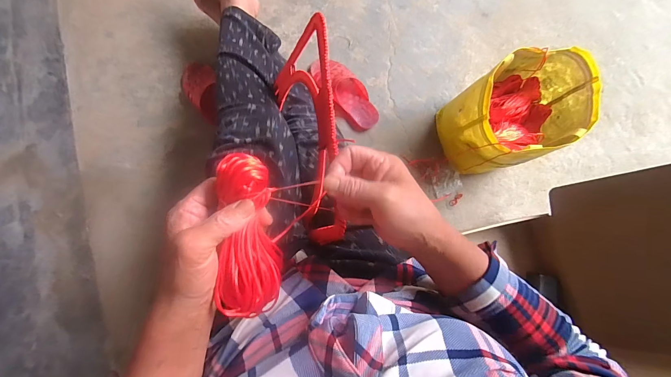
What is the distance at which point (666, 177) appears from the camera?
1.978ft

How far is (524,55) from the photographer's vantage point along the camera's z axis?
657 mm

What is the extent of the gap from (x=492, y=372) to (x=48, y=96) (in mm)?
1113

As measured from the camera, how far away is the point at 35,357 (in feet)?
2.447

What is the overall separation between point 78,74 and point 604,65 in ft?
4.820

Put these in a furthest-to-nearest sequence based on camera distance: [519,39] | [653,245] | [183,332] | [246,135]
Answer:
[519,39]
[653,245]
[246,135]
[183,332]

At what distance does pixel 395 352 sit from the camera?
0.261 meters

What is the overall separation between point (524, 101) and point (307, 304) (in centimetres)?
68.4

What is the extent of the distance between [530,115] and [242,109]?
0.668 metres

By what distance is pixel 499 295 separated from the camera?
30.3 cm

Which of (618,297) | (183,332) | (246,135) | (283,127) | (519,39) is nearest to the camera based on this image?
(183,332)

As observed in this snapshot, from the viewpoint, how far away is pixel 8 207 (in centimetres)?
78.5

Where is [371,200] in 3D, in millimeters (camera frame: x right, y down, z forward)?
(33, 11, 279)

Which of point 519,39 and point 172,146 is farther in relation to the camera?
point 519,39

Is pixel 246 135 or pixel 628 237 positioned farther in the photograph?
pixel 628 237

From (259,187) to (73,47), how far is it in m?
0.890

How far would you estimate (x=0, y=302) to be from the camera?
770 millimetres

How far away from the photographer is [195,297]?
0.257 metres

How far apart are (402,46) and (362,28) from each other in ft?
0.414

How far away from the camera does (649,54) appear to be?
0.908 meters

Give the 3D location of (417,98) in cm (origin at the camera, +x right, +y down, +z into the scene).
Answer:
(23.1, -25.3, 86.0)

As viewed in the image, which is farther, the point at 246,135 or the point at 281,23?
the point at 281,23

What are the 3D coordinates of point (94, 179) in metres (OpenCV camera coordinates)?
(-0.594, -0.022, 0.756)
